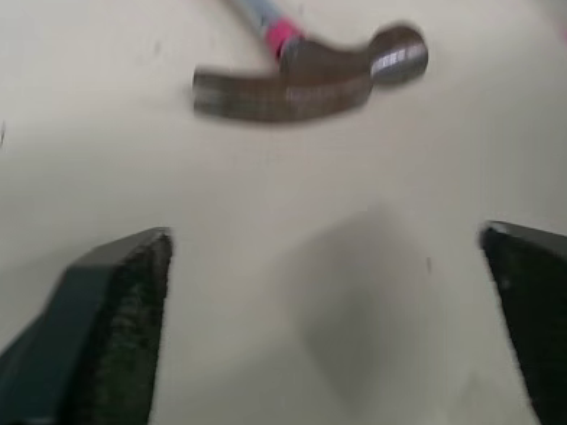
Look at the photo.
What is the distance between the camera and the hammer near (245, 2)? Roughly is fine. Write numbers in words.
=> eighteen centimetres
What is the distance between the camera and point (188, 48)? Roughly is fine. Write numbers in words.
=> eighteen centimetres
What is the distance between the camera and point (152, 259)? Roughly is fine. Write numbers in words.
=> nine centimetres
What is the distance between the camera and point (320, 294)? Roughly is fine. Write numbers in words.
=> thirteen centimetres
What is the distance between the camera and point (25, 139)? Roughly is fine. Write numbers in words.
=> fifteen centimetres
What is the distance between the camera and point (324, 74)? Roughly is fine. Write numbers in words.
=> sixteen centimetres
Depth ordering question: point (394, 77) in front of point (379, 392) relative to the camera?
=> no
